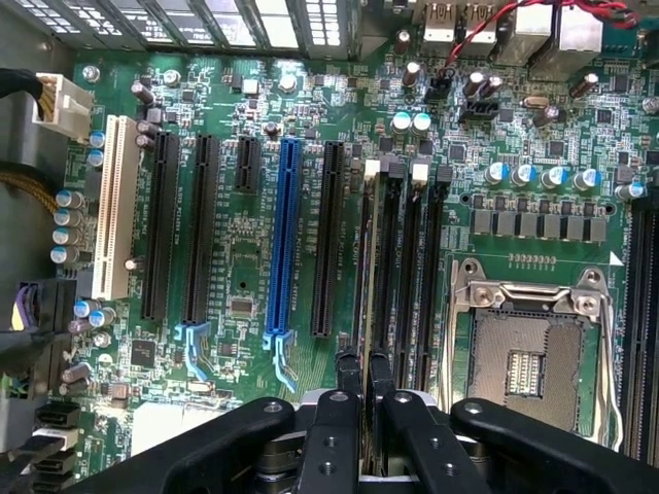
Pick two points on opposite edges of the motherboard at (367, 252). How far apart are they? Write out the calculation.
Physical span ≈ 27.4 cm
Edges: (60, 265), (630, 242)
Span in pixels = sqrt((630 - 60)^2 + (265 - 242)^2) = 570 px
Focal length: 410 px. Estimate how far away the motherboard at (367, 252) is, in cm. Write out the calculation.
Distance = focal length * physical span / span in pixels = 410 * 27.4 / 570 = 19.7 cm
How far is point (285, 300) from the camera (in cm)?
18.7
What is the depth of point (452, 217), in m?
0.19
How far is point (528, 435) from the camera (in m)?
0.09
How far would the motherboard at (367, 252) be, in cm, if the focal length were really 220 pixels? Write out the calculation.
Distance = focal length * physical span / span in pixels = 220 * 27.4 / 570 = 10.6 cm
